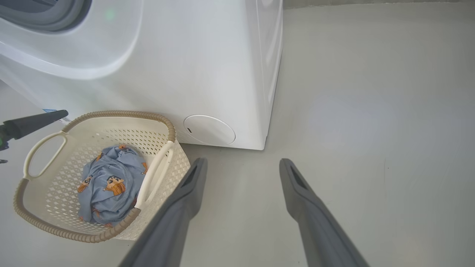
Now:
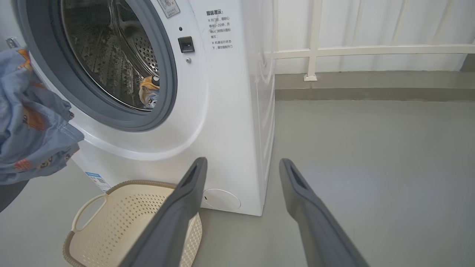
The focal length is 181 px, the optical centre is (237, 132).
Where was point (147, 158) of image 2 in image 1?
[96, 77]
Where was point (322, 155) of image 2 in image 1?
[345, 74]
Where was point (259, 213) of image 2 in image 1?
[261, 147]
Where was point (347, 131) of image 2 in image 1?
[379, 42]
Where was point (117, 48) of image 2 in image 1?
out of view
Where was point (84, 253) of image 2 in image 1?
[48, 201]
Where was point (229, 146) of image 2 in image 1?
[203, 34]
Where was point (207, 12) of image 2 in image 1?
out of view
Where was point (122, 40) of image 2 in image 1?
out of view
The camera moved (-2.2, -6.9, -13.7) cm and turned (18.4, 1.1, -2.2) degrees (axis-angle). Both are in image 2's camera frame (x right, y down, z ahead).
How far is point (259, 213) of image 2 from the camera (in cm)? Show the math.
Same point in image 1: (261, 147)
Lens distortion: small
Corrected for the turn = (261, 147) rotated by (-18.4, -1.1, 2.2) degrees = (257, 210)
Disparity in y = 210 - 213 = -3 px, too small to triangulate
Depth by eye: about 48.8 cm
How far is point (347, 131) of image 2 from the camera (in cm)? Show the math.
Same point in image 1: (379, 42)
Lens distortion: too large to triangulate
Depth by eye: about 73.6 cm
